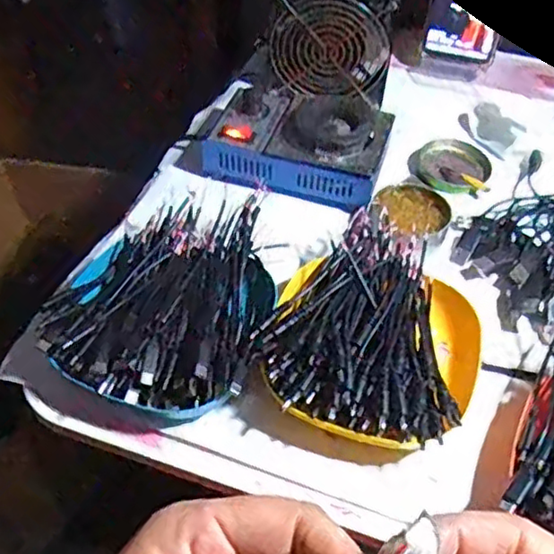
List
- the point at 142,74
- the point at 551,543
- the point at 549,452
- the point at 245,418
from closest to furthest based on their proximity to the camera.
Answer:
the point at 551,543 → the point at 549,452 → the point at 245,418 → the point at 142,74

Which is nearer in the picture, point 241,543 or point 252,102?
point 241,543

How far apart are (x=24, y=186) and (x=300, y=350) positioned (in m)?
0.703

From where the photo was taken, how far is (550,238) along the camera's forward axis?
515 mm

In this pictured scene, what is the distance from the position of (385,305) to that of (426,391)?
0.066 meters

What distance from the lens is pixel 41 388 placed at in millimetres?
436

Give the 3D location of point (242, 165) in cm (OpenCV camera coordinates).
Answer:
(-3.0, -9.6, 55.3)

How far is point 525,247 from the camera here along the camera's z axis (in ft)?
1.673

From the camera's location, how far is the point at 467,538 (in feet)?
0.632

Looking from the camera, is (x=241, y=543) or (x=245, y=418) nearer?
(x=241, y=543)

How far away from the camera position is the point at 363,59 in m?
0.623

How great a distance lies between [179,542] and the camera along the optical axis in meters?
0.206

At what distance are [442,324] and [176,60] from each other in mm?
631

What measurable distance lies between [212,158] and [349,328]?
8.71 inches

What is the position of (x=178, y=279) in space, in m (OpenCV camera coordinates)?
(-0.068, 0.002, 0.449)

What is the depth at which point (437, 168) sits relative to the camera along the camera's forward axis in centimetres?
59.3

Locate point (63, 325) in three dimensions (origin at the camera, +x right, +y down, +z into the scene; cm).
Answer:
(-13.8, 3.1, 42.0)

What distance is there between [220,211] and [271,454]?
18.4 cm

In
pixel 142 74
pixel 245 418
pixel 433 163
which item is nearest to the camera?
pixel 245 418

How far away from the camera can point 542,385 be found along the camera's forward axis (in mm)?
405

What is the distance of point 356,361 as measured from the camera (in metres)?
0.396

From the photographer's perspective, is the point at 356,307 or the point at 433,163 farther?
the point at 433,163

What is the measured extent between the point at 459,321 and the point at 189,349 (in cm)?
18.8
